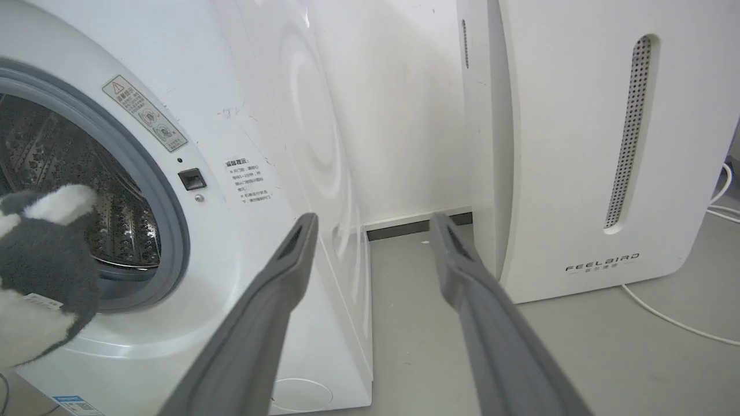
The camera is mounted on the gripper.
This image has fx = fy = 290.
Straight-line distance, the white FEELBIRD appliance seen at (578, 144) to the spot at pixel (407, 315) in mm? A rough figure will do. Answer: 482 millimetres.
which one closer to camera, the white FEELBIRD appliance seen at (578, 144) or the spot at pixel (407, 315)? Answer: The white FEELBIRD appliance seen at (578, 144).
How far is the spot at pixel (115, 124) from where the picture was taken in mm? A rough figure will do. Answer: 272 millimetres.
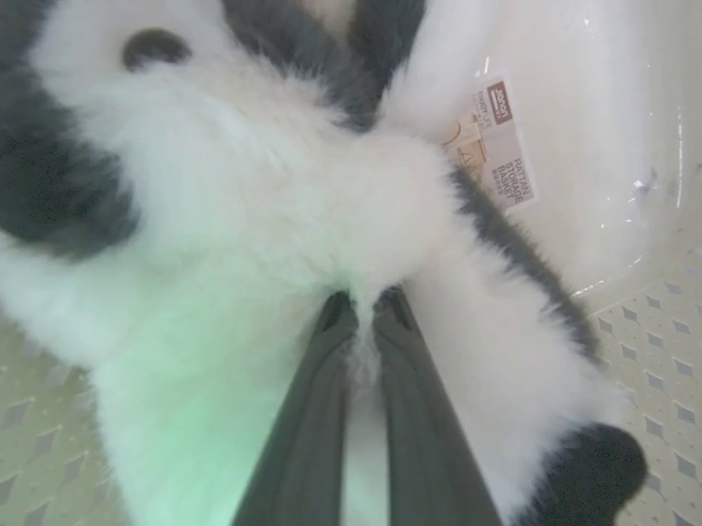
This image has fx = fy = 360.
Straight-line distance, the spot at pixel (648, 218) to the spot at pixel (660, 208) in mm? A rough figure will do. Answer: 6 millimetres.
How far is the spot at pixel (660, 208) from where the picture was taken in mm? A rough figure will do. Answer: 154 millimetres.
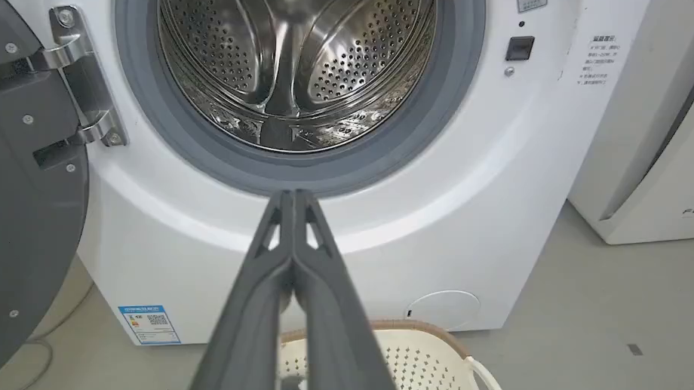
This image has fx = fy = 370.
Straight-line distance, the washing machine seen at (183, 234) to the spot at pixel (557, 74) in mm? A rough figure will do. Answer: 433 millimetres.
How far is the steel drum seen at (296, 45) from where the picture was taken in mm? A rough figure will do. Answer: 708 millimetres.
